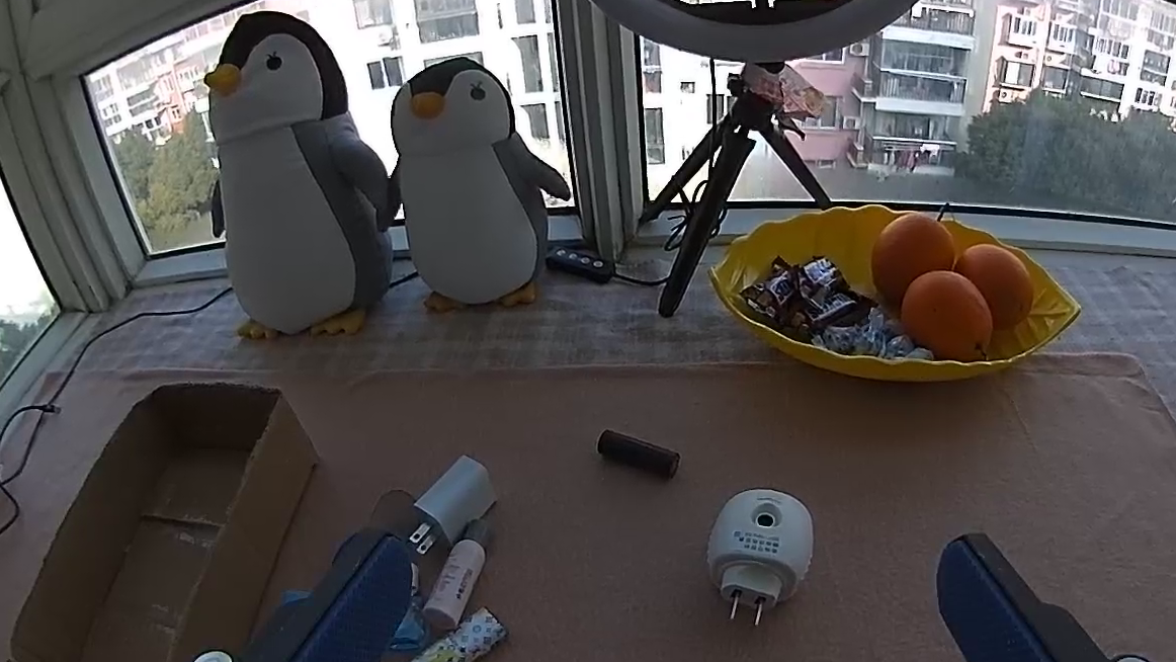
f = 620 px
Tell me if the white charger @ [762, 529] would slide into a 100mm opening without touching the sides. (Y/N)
Y

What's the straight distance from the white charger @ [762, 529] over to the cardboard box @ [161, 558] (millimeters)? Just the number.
422

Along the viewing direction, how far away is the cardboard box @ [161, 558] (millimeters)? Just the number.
322

